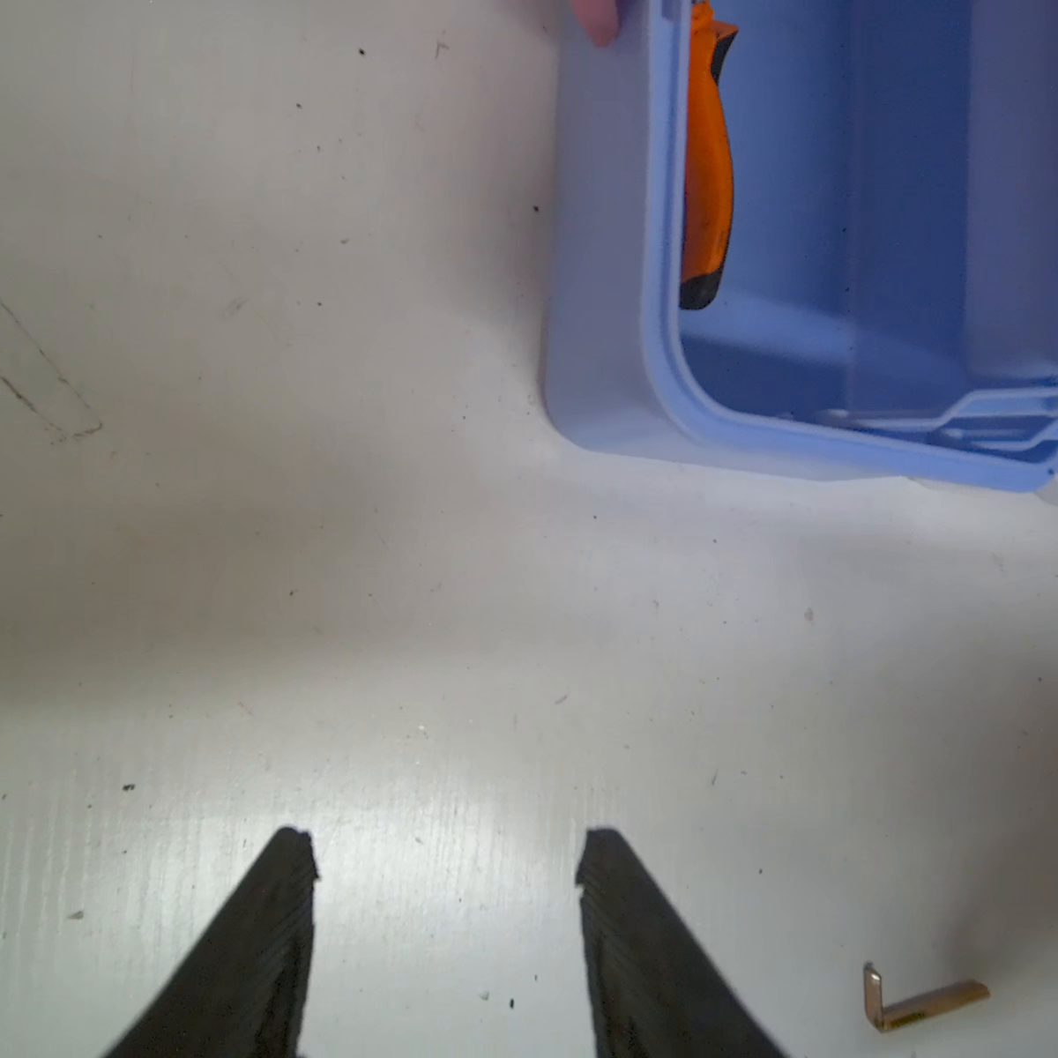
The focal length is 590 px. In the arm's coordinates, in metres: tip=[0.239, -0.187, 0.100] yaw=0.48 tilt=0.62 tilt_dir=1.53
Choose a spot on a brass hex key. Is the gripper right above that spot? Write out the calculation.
Brass hex key: pixel (924, 999)
Spot straight below the gripper: (342, 727)
Error right in the picture ≈ 0.246 m
Error up in the picture ≈ -0.127 m
Picture right, in the arm's axes = (cos(yaw), sin(yaw)) = (cos(0.48), sin(0.48)) = (0.887, 0.462)
Picture up, in the arm's axes = (-sin(yaw), cos(yaw)) = (-0.462, 0.887)
Move = error right × picture right + error up × picture up = 0.246 × (0.887, 0.462) + (-0.127) × (-0.462, 0.887) = (0.277, 0.001) m
Target = tip + move = (0.239, -0.187) + (0.277, 0.001) = (0.516, -0.186) m
Distance to move = √(0.277² + 0.001²) = 0.277 m
Lined up (within 0.02 m)? 0.277 ≥ 0.02, so no
